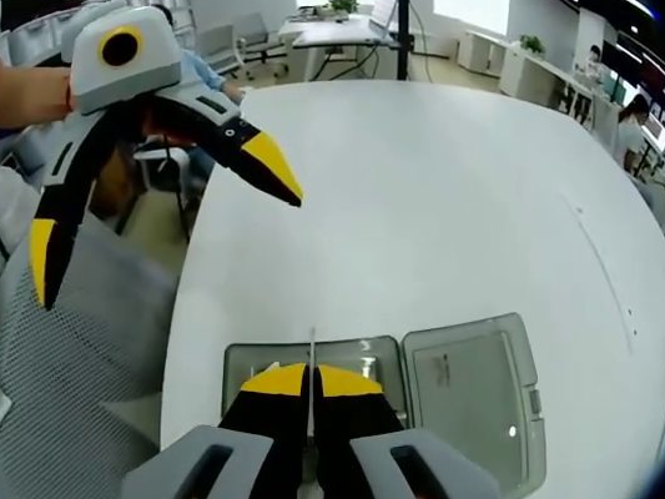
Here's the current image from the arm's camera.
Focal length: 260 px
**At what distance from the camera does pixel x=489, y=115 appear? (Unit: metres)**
Somewhere near 0.473 metres.

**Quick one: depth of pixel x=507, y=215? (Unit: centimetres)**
Its depth is about 28.7 centimetres.

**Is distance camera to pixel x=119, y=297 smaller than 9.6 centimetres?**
no

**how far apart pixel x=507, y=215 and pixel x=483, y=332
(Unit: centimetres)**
Looks like 18.8 centimetres.

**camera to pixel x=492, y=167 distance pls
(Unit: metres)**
Maybe 0.346 metres.

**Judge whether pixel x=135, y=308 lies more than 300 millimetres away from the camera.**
no

